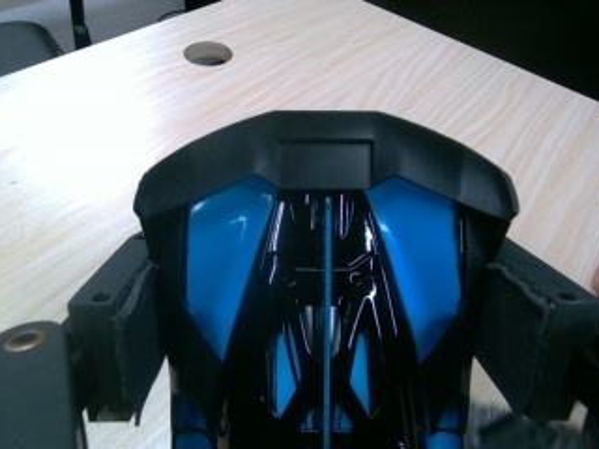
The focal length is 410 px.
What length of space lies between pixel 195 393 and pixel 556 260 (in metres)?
0.298

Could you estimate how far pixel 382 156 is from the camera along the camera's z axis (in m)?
0.069

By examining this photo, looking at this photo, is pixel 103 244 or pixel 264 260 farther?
pixel 103 244

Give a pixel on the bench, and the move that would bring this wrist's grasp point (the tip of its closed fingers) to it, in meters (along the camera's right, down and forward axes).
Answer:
(17, 159), offset (-0.208, -0.055, 0.168)

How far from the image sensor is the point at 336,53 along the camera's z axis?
0.441 metres

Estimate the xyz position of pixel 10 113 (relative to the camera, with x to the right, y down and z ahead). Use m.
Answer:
(-0.235, -0.090, 0.313)

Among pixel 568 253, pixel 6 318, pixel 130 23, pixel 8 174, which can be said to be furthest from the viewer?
pixel 130 23

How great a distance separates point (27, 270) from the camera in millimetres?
230

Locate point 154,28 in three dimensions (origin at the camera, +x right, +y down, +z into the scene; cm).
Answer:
(-15.7, -21.1, 42.7)

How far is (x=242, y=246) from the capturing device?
0.073m

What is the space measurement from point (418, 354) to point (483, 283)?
0.058 feet

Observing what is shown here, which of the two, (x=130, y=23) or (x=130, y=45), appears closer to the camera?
(x=130, y=45)

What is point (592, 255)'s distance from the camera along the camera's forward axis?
0.304 meters

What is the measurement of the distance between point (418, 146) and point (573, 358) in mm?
39

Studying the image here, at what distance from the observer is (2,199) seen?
0.851 feet

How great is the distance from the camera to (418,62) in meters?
0.452

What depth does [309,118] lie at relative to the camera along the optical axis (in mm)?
67

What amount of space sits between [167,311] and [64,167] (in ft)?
0.862
